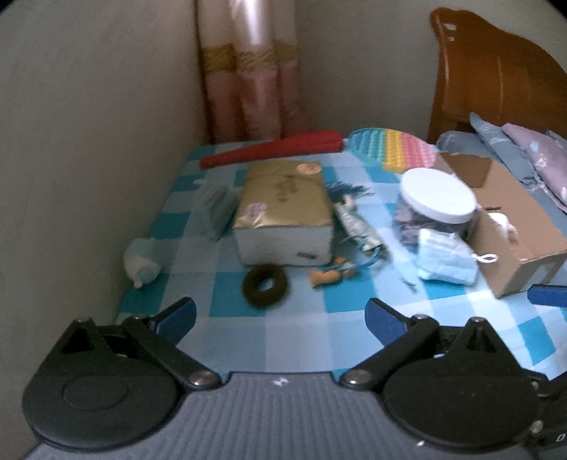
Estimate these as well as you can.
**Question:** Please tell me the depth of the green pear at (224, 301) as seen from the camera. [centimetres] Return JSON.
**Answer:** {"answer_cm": null}

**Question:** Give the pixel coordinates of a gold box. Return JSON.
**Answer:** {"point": [283, 212]}

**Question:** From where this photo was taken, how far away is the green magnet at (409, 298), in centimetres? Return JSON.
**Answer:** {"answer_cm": null}

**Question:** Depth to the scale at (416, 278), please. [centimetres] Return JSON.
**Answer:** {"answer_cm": null}

